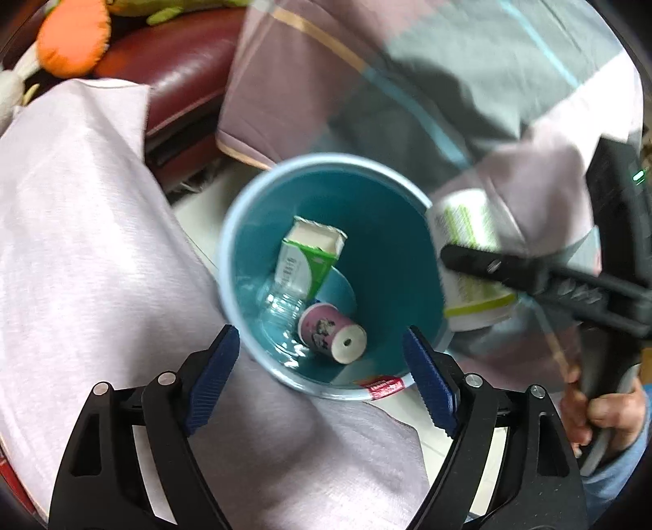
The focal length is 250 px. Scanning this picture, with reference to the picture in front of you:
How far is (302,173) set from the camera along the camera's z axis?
0.24 metres

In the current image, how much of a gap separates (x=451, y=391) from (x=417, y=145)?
0.26 meters

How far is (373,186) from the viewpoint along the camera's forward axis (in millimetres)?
268

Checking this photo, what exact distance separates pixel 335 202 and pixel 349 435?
0.836 feet

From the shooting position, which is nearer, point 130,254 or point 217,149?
point 130,254

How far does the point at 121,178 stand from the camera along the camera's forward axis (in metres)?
0.14

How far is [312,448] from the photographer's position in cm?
10.7

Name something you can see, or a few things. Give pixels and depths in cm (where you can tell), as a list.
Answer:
- small pink cup (330, 330)
- green carton (306, 261): 33.1 cm
- clear plastic bottle (281, 310)
- blue bin (232, 261): 19.1 cm

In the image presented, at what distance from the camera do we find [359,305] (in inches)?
17.67

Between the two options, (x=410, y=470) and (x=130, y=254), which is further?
(x=410, y=470)

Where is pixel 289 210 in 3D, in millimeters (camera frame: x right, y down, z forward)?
(-36, -65, 296)

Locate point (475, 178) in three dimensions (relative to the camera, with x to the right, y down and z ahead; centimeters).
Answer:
(16.4, -9.1, 21.5)

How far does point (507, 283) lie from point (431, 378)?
7.3 centimetres

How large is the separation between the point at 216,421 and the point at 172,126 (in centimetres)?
46.5

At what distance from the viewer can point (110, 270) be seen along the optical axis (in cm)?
10.5

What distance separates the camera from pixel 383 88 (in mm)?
208

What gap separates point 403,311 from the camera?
1.049 ft

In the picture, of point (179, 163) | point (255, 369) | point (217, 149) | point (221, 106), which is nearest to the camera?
point (255, 369)
